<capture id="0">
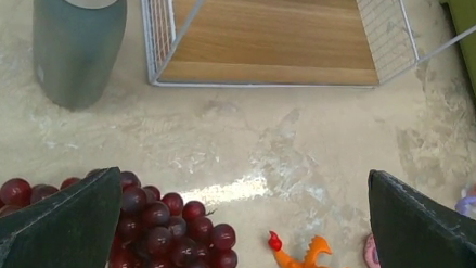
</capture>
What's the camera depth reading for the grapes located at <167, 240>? 12.2 inches
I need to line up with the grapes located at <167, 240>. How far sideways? left: 2.5 inches
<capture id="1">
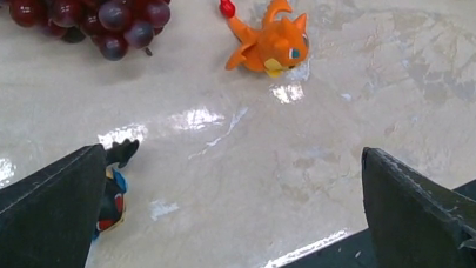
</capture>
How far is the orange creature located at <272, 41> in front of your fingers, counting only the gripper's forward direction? 6.6 inches
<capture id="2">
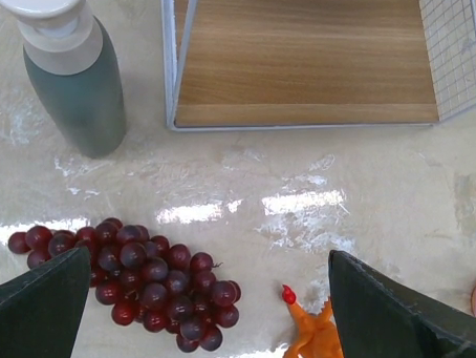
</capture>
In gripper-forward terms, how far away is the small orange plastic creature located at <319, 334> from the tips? 2.6 inches
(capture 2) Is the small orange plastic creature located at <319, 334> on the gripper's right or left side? right
